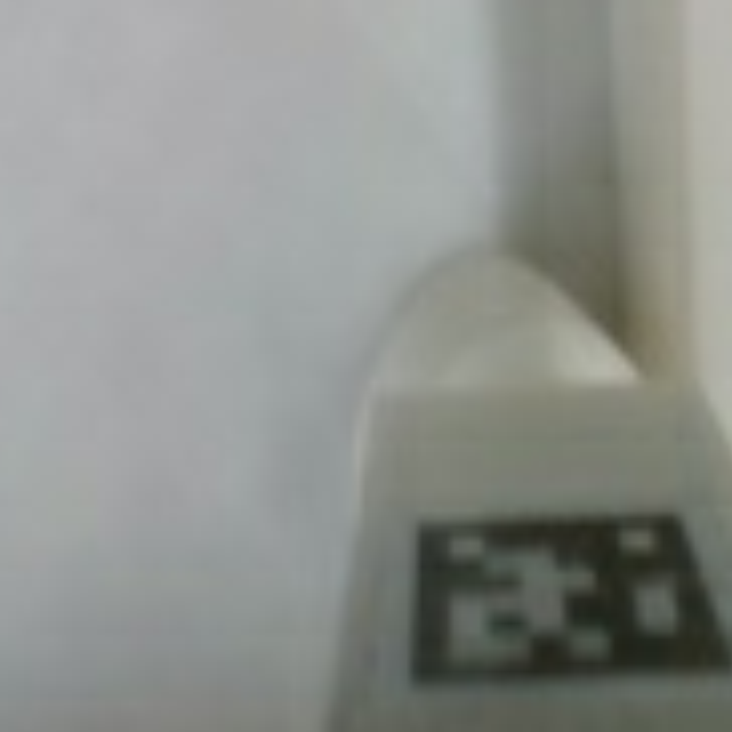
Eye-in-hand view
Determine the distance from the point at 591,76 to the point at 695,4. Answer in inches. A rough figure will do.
1 inch
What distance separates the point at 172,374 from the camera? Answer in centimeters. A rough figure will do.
15 centimeters
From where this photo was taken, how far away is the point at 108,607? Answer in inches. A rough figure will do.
6 inches
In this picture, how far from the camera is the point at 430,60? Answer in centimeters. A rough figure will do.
15 centimeters
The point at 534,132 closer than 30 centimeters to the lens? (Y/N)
Y
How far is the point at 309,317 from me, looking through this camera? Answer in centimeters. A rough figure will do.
15 centimeters
